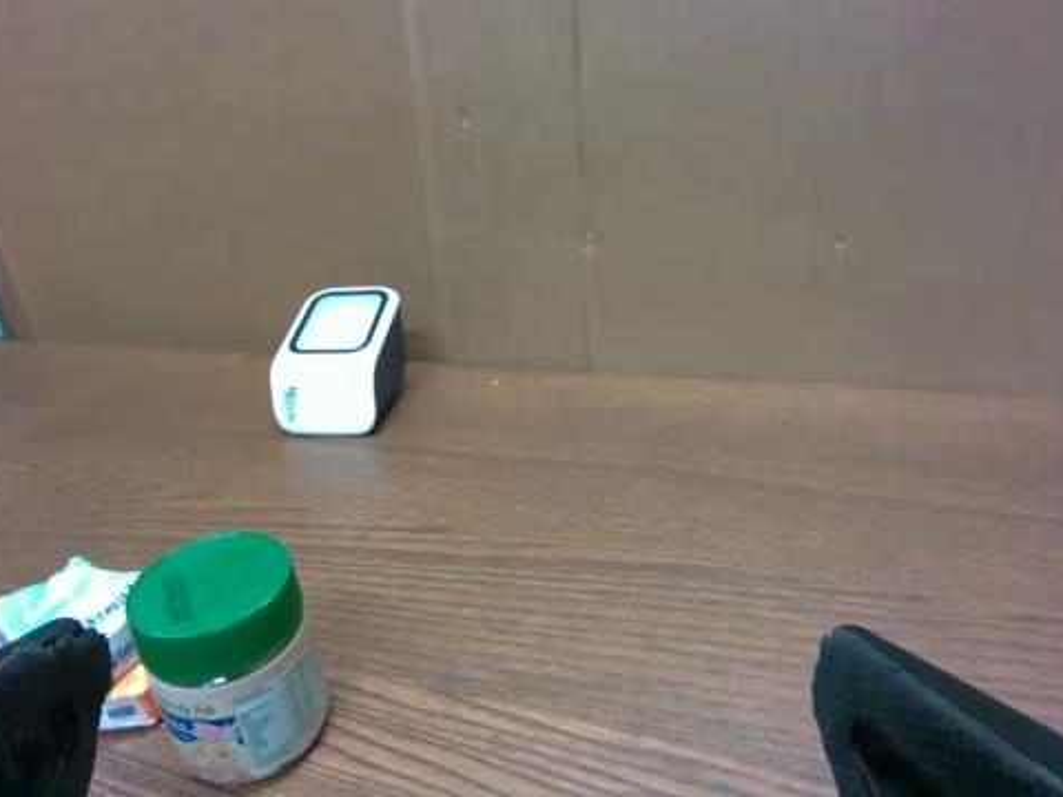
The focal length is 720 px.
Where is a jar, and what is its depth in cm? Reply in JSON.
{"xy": [218, 620], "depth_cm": 26.3}
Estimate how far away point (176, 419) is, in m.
0.65
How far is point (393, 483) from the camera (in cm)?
50.5
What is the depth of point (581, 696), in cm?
32.0
